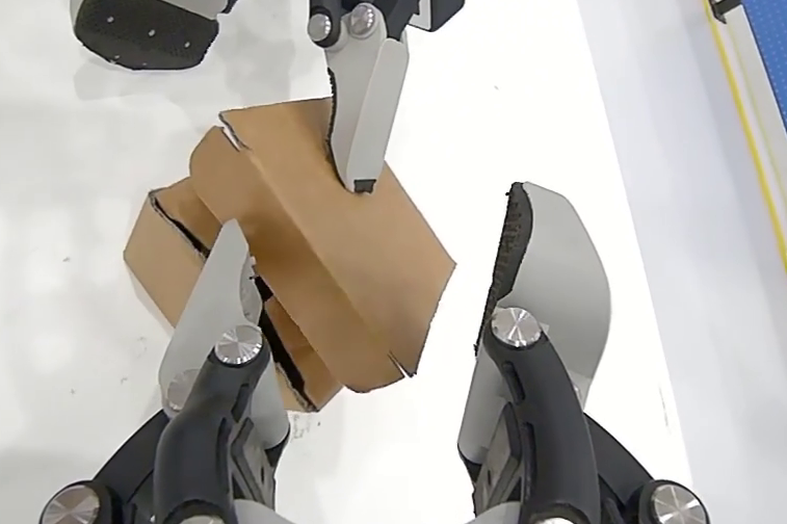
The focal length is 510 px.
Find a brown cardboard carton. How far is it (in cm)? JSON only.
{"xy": [362, 273], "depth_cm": 14.4}
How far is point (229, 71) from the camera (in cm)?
26.1
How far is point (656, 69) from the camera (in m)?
1.961
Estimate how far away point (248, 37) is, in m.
0.272
